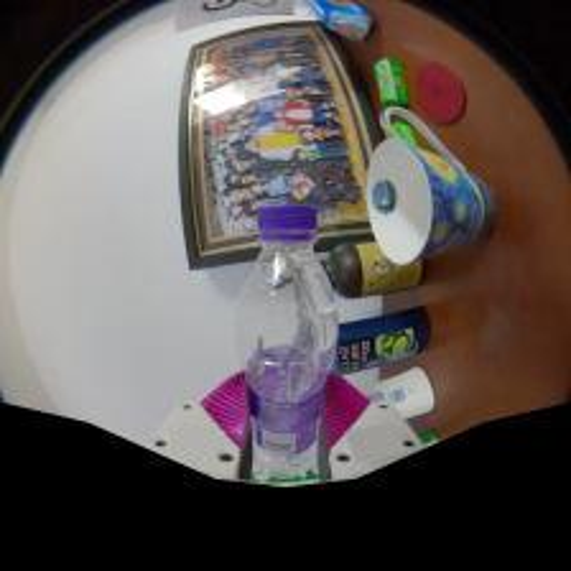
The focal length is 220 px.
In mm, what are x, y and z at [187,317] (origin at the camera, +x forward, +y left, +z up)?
(425, 206, -68)

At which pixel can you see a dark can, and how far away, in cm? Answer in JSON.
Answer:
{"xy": [383, 266], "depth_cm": 24.4}

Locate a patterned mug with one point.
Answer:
[426, 192]

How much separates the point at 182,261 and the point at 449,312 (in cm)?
45.1

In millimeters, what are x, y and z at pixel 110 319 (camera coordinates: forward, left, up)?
(424, 446, -90)

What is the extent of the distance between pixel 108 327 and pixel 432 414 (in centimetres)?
71.4

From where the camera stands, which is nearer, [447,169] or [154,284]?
[447,169]

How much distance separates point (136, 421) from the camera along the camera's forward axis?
0.495m

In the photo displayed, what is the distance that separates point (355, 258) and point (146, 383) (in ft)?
1.905

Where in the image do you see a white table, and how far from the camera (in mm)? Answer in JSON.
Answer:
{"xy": [103, 307], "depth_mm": 417}

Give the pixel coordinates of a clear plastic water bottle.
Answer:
(291,332)

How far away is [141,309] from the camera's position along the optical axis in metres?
0.420

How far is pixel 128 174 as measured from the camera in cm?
35.7

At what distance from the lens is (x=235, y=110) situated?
0.965 feet

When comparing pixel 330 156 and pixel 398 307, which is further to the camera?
pixel 398 307

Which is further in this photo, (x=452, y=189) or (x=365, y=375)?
(x=365, y=375)

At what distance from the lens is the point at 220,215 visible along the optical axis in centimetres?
34.4

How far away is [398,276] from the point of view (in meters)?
0.248

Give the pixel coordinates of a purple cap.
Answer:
(289, 223)

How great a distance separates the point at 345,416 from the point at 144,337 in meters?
0.507

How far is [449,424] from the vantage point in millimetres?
184

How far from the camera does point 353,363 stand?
0.845ft

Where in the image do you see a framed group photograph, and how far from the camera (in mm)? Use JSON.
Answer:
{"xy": [276, 133], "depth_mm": 300}
